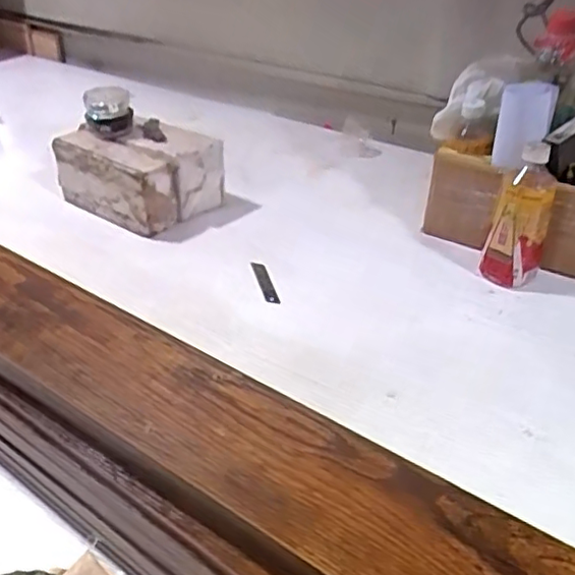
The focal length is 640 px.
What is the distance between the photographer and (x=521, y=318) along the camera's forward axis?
78.5cm

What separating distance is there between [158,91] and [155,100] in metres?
0.023

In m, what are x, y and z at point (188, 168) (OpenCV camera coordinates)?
(-0.144, -0.174, 0.940)

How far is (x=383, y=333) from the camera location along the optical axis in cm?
75.6

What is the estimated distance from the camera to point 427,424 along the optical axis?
641 mm

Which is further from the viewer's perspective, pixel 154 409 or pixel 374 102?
pixel 374 102

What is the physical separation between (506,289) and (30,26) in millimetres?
1541

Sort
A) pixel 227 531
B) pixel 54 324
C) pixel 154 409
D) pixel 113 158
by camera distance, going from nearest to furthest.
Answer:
1. pixel 227 531
2. pixel 154 409
3. pixel 54 324
4. pixel 113 158

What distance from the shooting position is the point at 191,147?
3.140ft

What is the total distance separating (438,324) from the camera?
772mm

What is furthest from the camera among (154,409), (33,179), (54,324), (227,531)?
(33,179)

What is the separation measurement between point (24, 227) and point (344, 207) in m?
0.521

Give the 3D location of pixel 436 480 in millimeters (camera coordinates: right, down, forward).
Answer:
(94, 122, 399)

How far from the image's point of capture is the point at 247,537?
0.401 metres

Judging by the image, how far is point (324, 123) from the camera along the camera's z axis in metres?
1.424

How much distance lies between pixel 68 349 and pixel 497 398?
0.416 m

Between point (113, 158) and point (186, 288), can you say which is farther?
point (113, 158)

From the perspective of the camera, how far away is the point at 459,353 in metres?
0.719

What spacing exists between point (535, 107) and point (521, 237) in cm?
17.5

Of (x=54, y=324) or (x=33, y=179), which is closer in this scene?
(x=54, y=324)

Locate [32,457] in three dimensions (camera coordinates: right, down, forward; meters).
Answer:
(-0.203, 0.135, 0.509)

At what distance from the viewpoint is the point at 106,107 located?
3.150 ft

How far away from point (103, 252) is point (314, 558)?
2.161 feet
